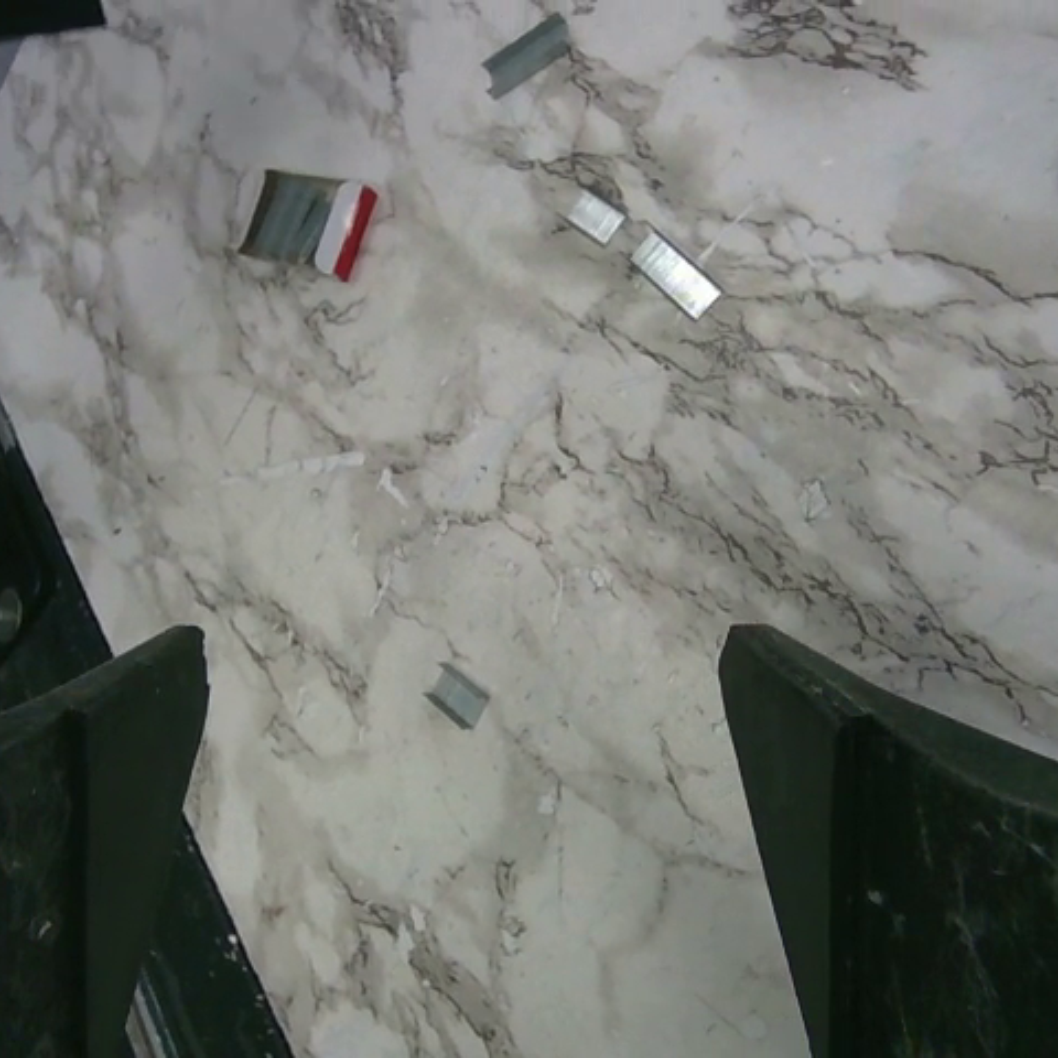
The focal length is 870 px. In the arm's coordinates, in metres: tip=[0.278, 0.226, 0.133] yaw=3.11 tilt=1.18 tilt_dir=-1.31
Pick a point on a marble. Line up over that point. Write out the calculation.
Marble: pixel (920, 452)
Where the gripper would land: (719, 667)
Offset right in the picture ≈ 0.058 m
Offset up in the picture ≈ 0.052 m
Picture right, in the arm's axes = (cos(yaw), sin(yaw)) = (cos(3.11), sin(3.11)) = (-1.000, 0.032)
Picture up, in the arm's axes = (-sin(yaw), cos(yaw)) = (-0.032, -1.000)
Move = offset right × picture right + offset up × picture up = 0.058 × (-1.000, 0.032) + 0.052 × (-0.032, -1.000) = (-0.060, -0.050) m
Goal = tip + move = (0.278, 0.226) + (-0.060, -0.050) = (0.218, 0.176) m
Distance to move = √((-0.060)² + (-0.050)²) = 0.078 m
Lined up before moving (within 0.02 m)? 0.078 ≥ 0.02, so no
